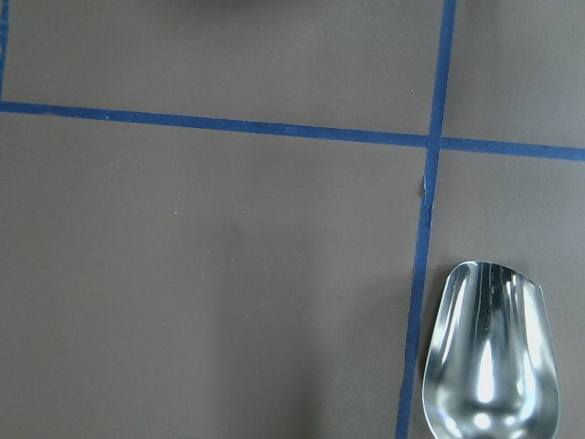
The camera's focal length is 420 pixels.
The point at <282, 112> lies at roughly thirty-seven centimetres from the camera.
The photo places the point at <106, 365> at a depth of thirty-eight centimetres.
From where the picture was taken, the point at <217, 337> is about thirty-seven centimetres away.
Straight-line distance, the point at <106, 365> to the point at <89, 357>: two centimetres.
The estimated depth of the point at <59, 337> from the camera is thirty-nine centimetres.
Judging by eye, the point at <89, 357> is thirty-eight centimetres from the camera.
